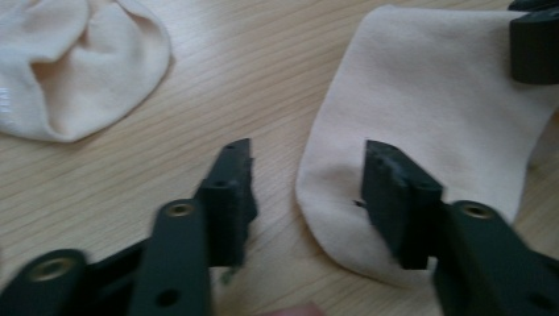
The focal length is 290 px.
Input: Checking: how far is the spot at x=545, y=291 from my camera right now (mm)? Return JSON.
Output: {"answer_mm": 45}
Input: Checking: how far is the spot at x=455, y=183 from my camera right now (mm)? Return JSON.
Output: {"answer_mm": 105}
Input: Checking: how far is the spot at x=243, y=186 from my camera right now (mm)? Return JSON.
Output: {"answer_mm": 79}
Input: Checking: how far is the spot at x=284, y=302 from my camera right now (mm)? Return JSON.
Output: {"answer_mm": 95}
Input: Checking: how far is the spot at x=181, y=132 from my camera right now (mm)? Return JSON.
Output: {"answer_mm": 126}
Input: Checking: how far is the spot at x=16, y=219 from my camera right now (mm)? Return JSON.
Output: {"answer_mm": 102}
